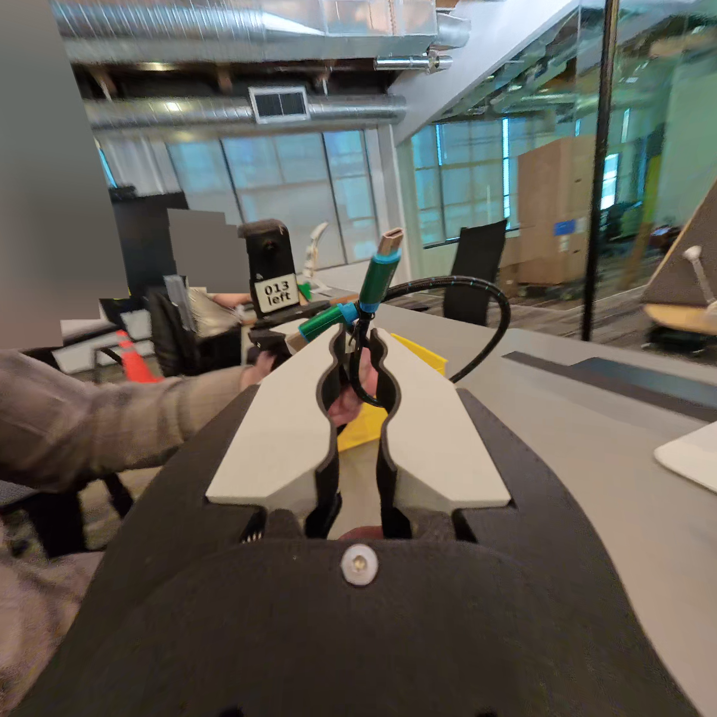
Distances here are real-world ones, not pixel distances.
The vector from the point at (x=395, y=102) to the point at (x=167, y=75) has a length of 2.85 metres.
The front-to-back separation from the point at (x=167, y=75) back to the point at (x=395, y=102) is 0.74 metres.
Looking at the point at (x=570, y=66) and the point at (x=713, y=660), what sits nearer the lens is the point at (x=713, y=660).
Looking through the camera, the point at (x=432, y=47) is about 3.41 metres away.
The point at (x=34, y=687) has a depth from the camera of 0.04 metres.
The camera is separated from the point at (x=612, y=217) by 4.07 metres.
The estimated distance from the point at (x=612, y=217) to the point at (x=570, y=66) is 2.04 metres.
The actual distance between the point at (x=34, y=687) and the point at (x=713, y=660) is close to 0.35 metres.
